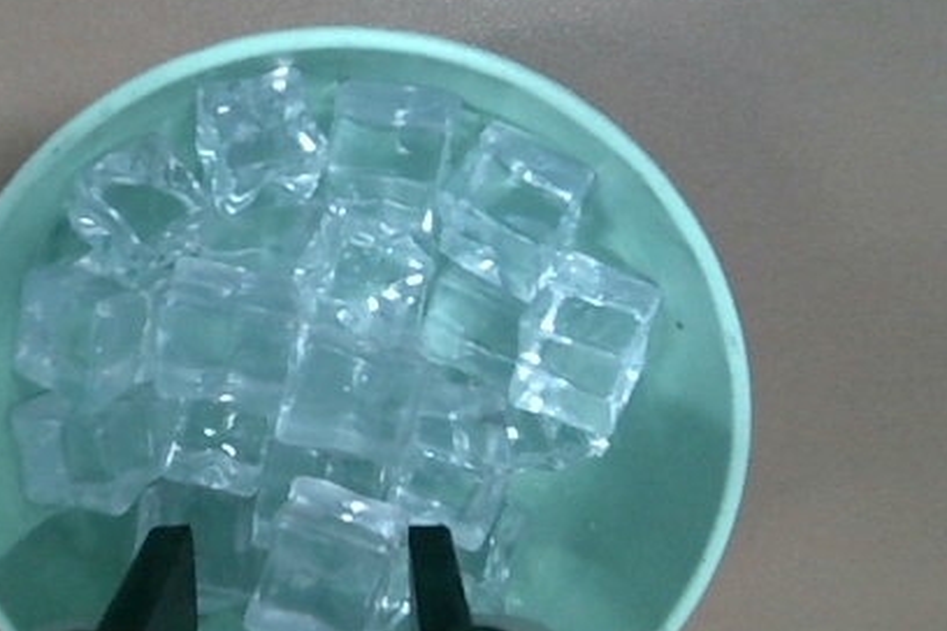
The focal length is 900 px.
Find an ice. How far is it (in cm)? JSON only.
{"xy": [509, 202], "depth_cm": 16.1}
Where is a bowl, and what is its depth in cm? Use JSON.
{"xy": [627, 532], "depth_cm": 16.7}
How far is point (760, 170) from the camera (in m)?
0.193
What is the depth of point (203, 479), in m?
0.168
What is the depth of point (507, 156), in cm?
15.8
